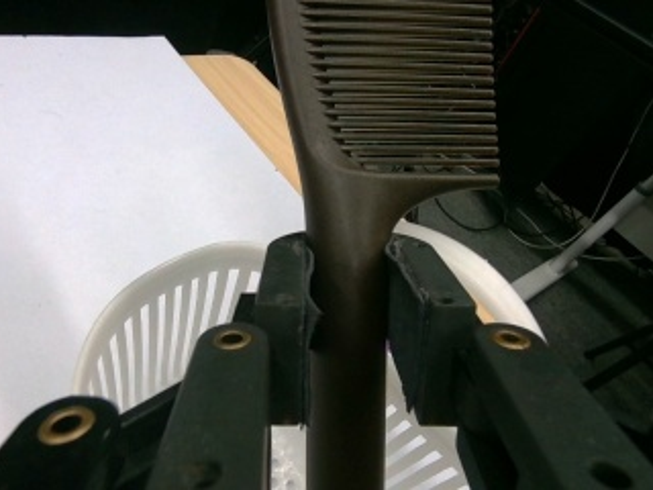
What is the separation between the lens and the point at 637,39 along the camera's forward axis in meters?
0.748

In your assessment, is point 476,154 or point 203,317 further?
point 203,317

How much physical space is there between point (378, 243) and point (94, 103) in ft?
1.049

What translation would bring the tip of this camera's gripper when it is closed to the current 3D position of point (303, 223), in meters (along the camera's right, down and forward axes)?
(-0.021, -0.022, 0.206)

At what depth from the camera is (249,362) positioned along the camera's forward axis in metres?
0.063

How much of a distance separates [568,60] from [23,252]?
1.450 m

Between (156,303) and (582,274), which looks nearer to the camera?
(156,303)

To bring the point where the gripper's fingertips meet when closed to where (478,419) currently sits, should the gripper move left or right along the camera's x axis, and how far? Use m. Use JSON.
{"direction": "right", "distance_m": 0.019}

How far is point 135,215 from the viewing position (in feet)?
0.888

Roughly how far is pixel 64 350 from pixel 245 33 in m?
1.429

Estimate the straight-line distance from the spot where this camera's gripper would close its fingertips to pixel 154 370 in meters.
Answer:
0.096

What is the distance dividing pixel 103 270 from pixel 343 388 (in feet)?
0.635

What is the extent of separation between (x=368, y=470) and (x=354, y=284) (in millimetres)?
38

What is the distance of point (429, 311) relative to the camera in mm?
73

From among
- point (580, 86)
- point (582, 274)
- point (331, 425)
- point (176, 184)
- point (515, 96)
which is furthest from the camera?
point (582, 274)

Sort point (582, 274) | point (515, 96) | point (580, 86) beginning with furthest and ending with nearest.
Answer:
point (582, 274) > point (515, 96) > point (580, 86)

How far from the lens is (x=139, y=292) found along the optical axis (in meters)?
0.137

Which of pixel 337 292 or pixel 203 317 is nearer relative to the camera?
pixel 337 292

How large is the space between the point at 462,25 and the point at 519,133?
1523 millimetres

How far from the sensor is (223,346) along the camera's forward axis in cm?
6.6

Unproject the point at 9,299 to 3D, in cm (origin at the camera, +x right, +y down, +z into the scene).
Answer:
(-15.5, 2.7, 21.0)

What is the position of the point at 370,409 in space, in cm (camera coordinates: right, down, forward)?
(0.9, 3.4, 9.3)

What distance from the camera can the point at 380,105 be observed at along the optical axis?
9.5 centimetres

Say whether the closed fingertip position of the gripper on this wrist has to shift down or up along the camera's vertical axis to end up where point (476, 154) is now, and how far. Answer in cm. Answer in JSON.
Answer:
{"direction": "up", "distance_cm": 2.6}

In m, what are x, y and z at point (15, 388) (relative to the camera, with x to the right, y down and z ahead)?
(-0.135, 0.062, 0.186)

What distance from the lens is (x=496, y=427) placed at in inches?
2.35

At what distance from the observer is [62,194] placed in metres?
0.262
